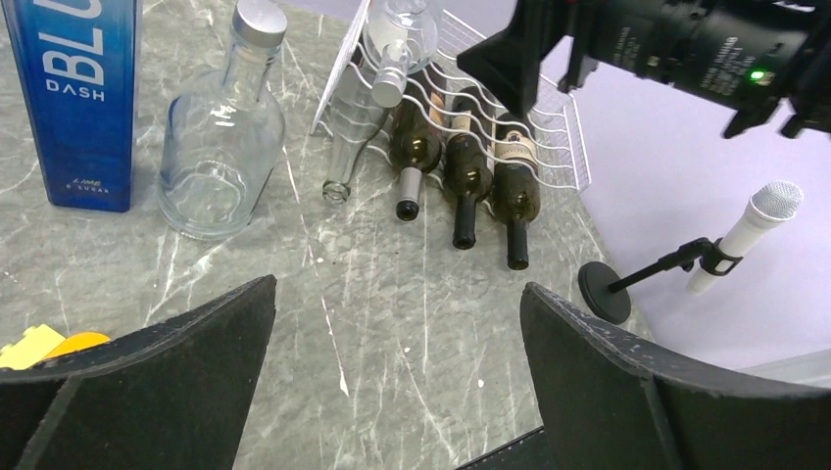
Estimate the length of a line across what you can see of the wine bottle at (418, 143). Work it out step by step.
Actual size: about 6.8 cm
Endpoints: (391, 141), (441, 146)
Size in pixels = sqrt((441 - 391)^2 + (146 - 141)^2) = 50 px
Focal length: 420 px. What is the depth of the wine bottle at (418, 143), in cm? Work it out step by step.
Depth = focal length * actual size / size in pixels = 420 * 6.8 / 50 = 57.1 cm
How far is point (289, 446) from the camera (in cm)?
37.7
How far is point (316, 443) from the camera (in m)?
0.39
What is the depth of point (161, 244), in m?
0.40
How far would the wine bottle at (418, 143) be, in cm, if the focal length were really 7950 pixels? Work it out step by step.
Depth = focal length * actual size / size in pixels = 7950 * 6.8 / 50 = 1081.2 cm
